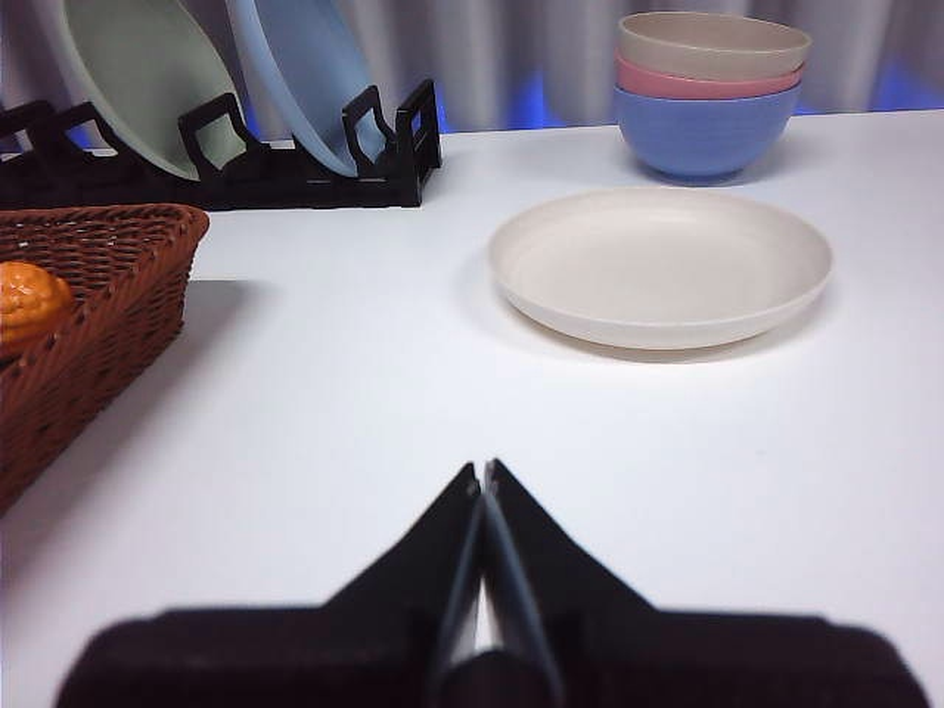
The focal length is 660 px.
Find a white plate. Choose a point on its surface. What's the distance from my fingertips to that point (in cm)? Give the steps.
Where the fingertips would meet: pixel (489, 511), depth ≈ 12.3 cm
White plate: pixel (634, 266), depth ≈ 43.3 cm
Forward = object depth − fingertip depth = 43.3 − 12.3 = 31.0 cm
Right of the fingertips ≈ 9.8 cm
Down from the fingertips ≈ -8.6 cm
Distance = √(forward² + right² + down²) = √(31.0² + 9.8² + (-8.6)²) = 33.6 cm
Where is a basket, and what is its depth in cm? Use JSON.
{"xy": [56, 372], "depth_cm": 27.2}
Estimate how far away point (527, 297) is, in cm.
37.2
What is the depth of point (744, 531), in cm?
25.4
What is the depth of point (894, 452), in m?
0.28
